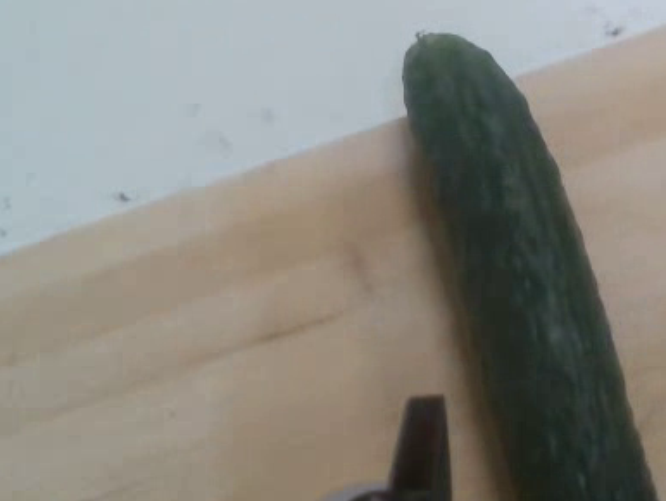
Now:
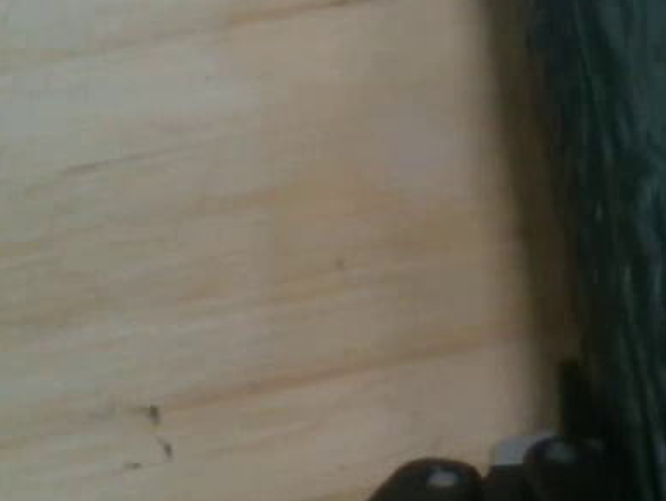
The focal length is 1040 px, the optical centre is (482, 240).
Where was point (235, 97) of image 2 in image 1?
[197, 427]
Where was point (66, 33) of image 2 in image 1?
[60, 391]
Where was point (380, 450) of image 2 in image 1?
out of view
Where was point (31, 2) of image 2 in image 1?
[31, 369]
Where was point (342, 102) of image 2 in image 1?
[281, 420]
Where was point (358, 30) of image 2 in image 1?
[288, 357]
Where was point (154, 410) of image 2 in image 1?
out of view
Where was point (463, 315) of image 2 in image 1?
out of view
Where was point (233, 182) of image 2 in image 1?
[200, 499]
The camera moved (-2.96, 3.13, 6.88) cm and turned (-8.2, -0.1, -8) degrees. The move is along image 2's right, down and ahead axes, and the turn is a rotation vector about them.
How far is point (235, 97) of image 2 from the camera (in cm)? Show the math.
In image 1: (197, 427)
Lens distortion: small
Without the rotation = (197, 427) rotated by (8.2, 0.1, 8) degrees = (190, 236)
Shift in y = 236 - 97 = 139 px
Pixels from centre = 236 - 240 = -4 px
Depth = (focal length × move down - pixels from centre × move ahead) / shift = (1040 × 3.13 - (-4) × 6.88) / 139 = (3255.2 - (-27.52)) / 139 = 3282.72 / 139 = 23.6 cm
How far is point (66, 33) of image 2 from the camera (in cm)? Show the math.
In image 1: (60, 391)
Lens distortion: small
Without the rotation = (60, 391) rotated by (8.2, 0.1, 8) degrees = (58, 182)
Shift in y = 182 - 33 = 149 px
Pixels from centre = 182 - 240 = -58 px
Depth = (focal length × move down - pixels from centre × move ahead) / shift = (1040 × 3.13 - (-58) × 6.88) / 149 = (3255.2 - (-399.04)) / 149 = 3654.24 / 149 = 24.5 cm
